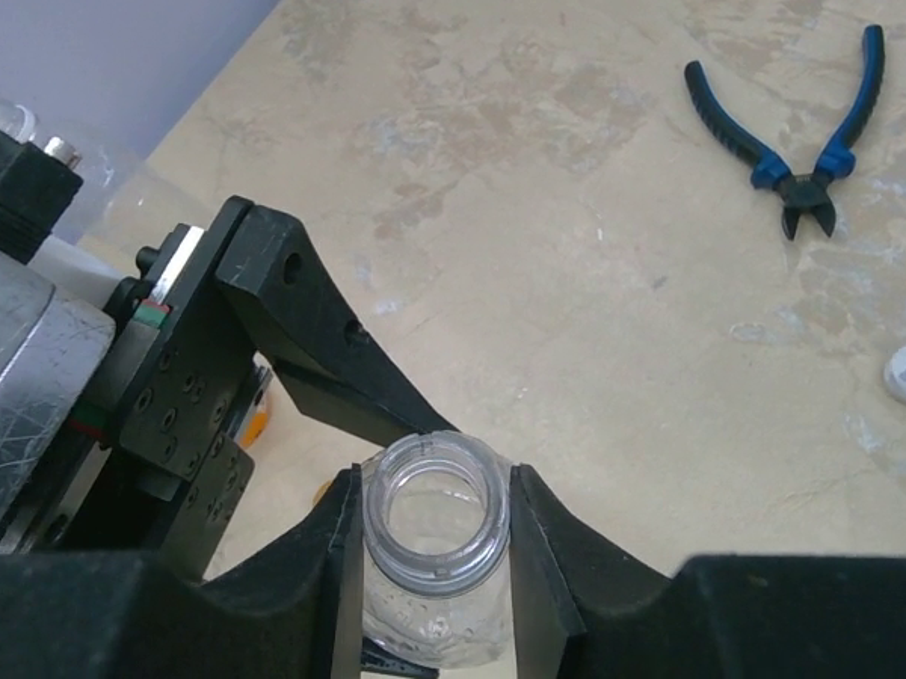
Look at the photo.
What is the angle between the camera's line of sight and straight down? 27°.
